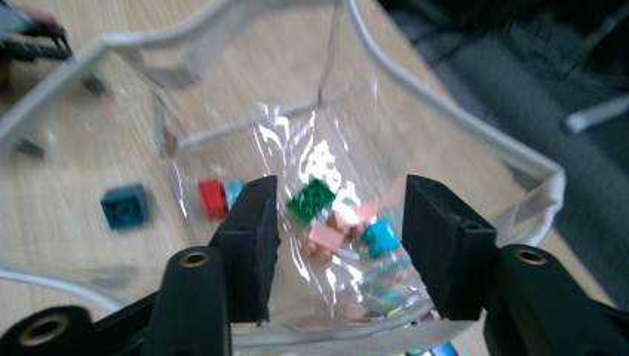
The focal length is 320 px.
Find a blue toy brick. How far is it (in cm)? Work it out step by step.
Pixel: (123, 202)
Opposite edges: (104, 211), (146, 203)
Apparent size = √((146 − 104)² + (211 − 203)²) = 43 px
Physical size ≈ 3.7 cm
Depth = focal length × physical size / apparent size = 320 × 3.7 / 43 = 27.5 cm
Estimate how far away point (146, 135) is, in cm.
35.6
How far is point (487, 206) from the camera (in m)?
0.384
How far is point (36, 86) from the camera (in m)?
0.361
